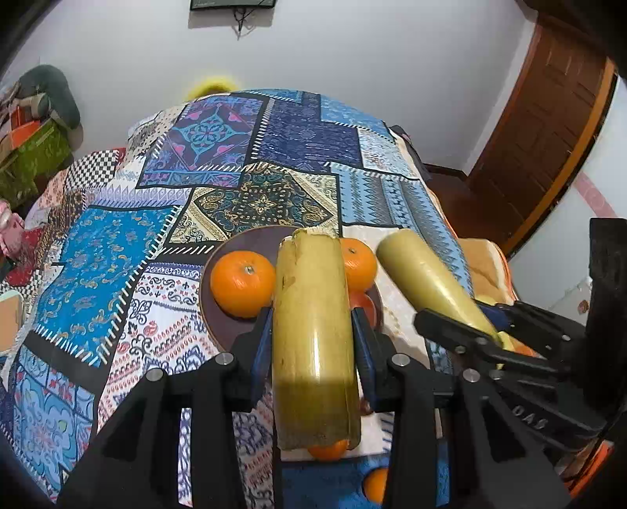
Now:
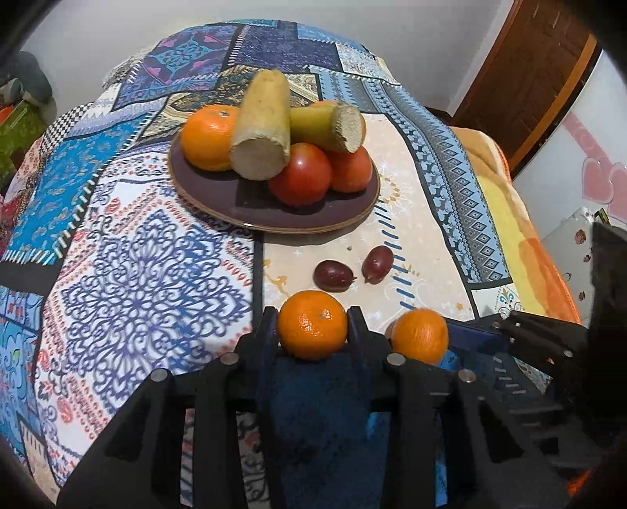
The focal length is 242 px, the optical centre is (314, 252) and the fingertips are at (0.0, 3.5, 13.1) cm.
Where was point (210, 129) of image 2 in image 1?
[239, 289]
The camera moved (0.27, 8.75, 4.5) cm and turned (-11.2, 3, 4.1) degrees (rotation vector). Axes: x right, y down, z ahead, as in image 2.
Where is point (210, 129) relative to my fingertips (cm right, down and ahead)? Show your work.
Match in image 1: (239, 289)
Lens distortion: too large to triangulate
Depth ~ 14.8 cm
Right of the camera ~ -7.6 cm
Down from the camera ~ -9.0 cm
Offset = (right, down, depth) - fingertips = (-7.6, -9.0, 14.8) - (0.0, 3.5, 13.1) = (-7.6, -12.5, 1.7) cm
If I closed now, would that point be between the fingertips? no
